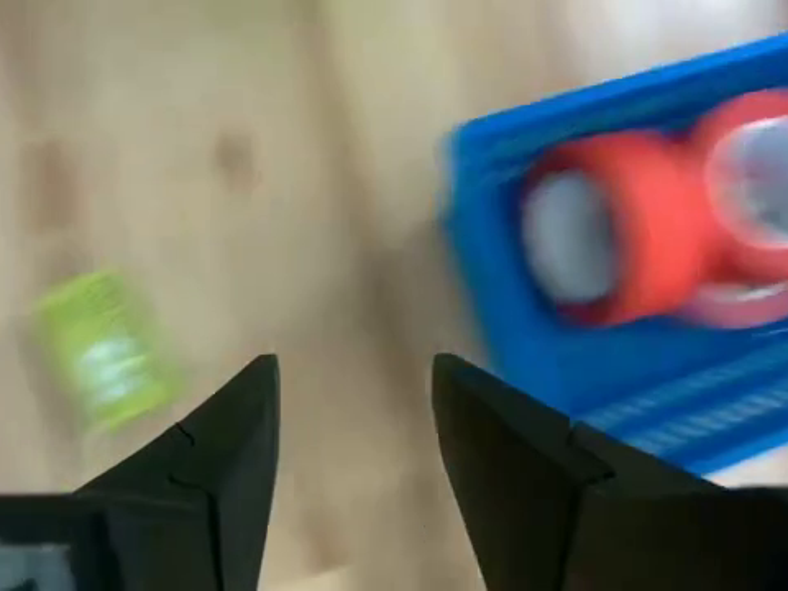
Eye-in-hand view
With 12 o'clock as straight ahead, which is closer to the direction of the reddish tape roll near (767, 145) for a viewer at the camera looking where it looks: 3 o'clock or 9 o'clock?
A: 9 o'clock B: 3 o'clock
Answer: B
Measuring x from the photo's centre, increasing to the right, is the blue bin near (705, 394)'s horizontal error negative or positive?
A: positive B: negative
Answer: A
